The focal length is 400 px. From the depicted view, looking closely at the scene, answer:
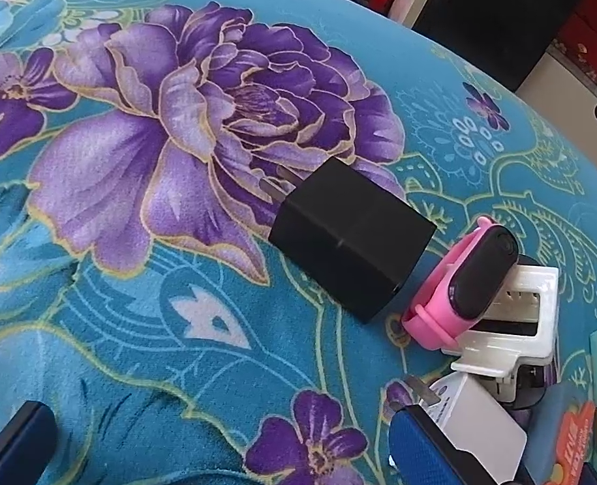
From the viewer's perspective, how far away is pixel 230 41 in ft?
0.72

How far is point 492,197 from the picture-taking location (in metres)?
0.23

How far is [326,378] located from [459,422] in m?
0.05

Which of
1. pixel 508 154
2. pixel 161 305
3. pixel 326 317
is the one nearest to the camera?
pixel 161 305

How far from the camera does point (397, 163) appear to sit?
20.6 cm

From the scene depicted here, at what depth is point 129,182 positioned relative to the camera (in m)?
0.15

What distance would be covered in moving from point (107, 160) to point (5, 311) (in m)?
0.07

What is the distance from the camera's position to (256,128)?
0.18m

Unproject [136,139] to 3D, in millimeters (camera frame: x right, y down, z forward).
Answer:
(-68, -46, 158)

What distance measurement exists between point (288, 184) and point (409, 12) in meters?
0.84

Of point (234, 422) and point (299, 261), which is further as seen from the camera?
point (299, 261)

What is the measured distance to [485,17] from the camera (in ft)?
3.10

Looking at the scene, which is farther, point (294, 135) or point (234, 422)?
point (294, 135)

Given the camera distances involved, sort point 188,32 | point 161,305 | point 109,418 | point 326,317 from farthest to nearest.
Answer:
1. point 188,32
2. point 326,317
3. point 161,305
4. point 109,418

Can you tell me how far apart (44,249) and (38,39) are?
142mm

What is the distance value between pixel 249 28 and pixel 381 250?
0.18 meters

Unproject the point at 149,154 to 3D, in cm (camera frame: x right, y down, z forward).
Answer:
(-6.1, -3.8, 15.7)

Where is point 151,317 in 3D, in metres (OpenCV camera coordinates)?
(-0.047, 0.024, 0.121)

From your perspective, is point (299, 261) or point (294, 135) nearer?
point (299, 261)

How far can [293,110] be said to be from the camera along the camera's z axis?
201 mm

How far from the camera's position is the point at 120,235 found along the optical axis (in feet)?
0.44

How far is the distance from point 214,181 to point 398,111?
13.3 centimetres

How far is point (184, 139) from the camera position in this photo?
16.7cm
